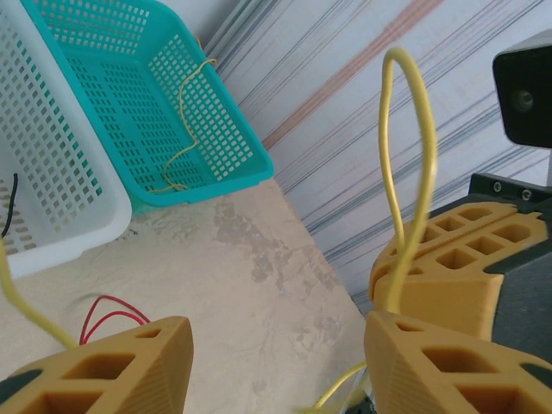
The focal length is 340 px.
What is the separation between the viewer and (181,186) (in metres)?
0.51

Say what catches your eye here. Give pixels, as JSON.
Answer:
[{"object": "thin yellow cable", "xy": [195, 141]}]

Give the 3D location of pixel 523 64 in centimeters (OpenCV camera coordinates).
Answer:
(9.4, -5.2, 12.4)

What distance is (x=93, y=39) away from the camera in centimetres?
51.1

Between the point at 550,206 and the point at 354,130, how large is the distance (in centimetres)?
58.4

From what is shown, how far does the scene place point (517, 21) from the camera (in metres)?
0.53

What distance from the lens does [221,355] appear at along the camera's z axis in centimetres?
41.7

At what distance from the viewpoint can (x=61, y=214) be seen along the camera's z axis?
0.33 metres

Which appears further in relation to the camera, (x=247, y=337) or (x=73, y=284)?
(x=247, y=337)

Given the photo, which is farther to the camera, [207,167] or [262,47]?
[262,47]

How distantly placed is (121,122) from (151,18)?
0.19m

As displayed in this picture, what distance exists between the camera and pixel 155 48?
58.2 cm

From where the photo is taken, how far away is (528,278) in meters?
0.10

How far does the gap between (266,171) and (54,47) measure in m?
0.30

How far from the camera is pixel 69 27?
47.3 centimetres

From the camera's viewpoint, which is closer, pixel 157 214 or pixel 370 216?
pixel 157 214

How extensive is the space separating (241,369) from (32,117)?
373 millimetres

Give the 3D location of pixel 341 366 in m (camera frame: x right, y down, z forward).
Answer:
(0.117, 0.274, 0.564)
